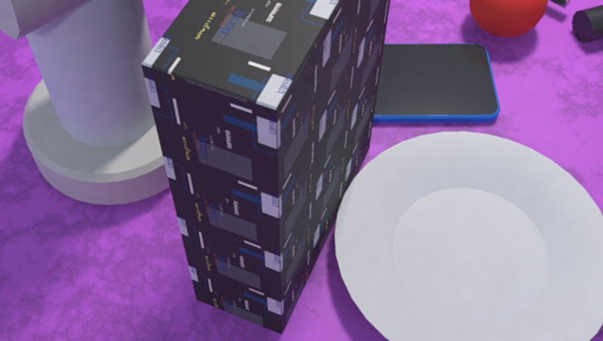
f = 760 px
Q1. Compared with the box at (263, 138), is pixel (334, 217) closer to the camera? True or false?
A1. false

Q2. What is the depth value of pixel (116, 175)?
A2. 49.7 cm

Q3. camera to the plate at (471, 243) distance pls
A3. 50.5 cm

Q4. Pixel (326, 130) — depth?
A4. 38.9 cm

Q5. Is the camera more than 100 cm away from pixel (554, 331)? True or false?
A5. false

